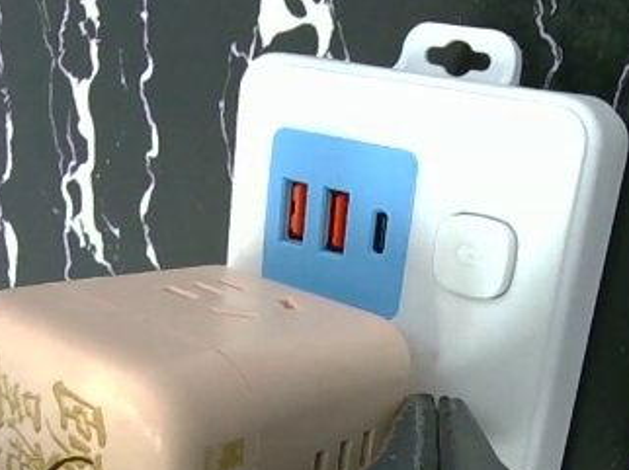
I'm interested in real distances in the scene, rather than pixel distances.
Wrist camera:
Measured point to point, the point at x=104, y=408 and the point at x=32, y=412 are 0.017 metres apart.
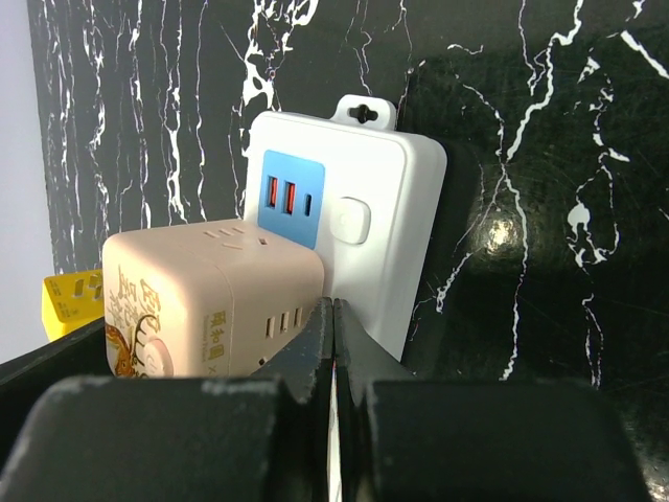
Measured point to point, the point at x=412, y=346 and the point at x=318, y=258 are 0.056 metres apart.
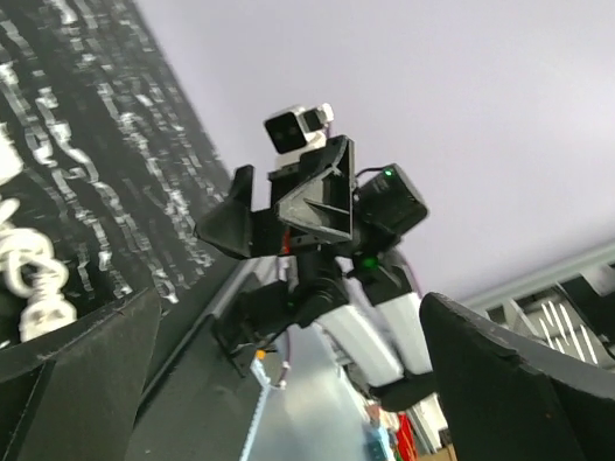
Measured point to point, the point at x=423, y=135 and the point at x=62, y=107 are 0.588 metres apart.
